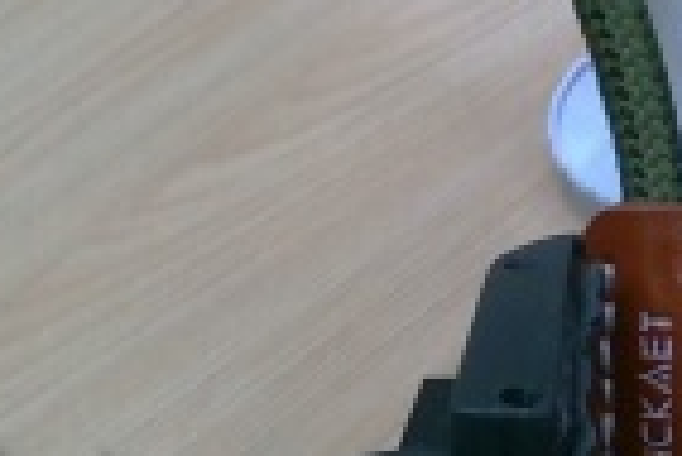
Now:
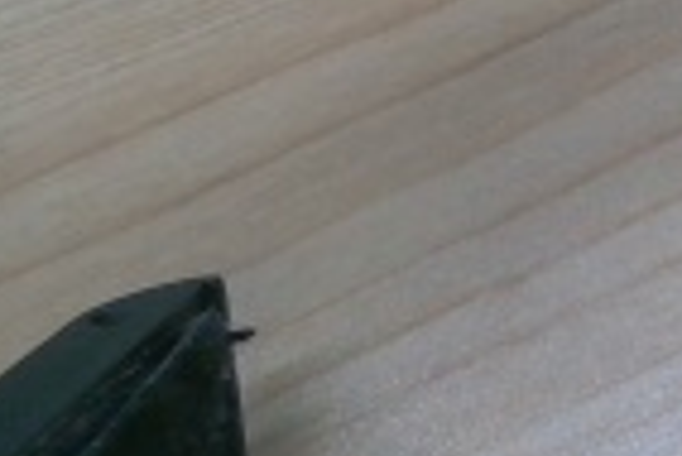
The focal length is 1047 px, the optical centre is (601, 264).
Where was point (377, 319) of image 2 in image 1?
out of view
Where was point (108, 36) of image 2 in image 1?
out of view
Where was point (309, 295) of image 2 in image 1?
out of view
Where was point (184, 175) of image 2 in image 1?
out of view
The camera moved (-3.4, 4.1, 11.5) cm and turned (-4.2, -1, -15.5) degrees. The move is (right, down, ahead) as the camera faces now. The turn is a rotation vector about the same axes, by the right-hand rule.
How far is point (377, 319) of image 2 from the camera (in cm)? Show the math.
Match in image 1: out of view, so can't triangulate
Estimated depth ≈ 10.6 cm
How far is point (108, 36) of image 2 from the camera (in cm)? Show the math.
Match in image 1: out of view, so can't triangulate
Estimated depth ≈ 12.3 cm
